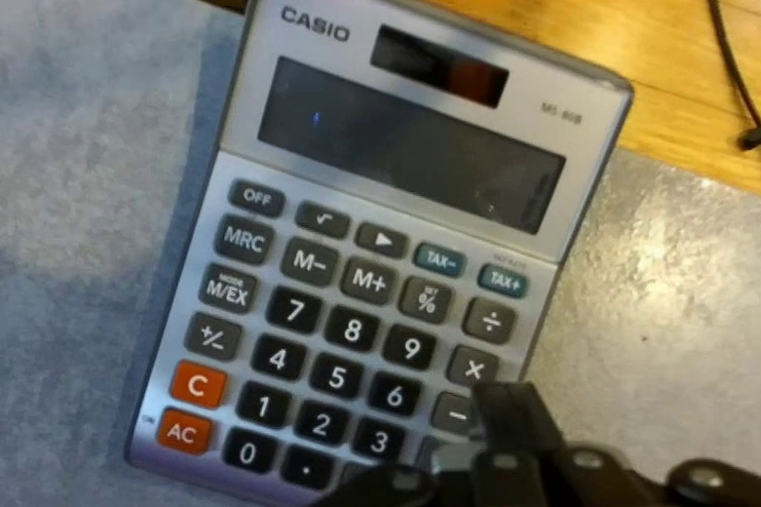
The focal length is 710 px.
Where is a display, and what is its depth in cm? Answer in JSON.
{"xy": [355, 128], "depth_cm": 19.5}
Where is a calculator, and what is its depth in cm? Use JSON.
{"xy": [420, 131], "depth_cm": 19.6}
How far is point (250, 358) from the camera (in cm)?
20.2
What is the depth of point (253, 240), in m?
0.196
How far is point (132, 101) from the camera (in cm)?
20.7
